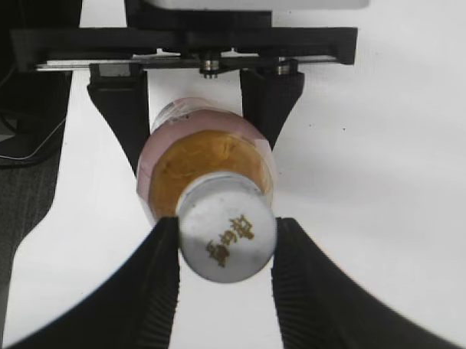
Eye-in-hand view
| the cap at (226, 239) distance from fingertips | 0.018 m |
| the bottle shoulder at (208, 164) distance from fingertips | 0.032 m |
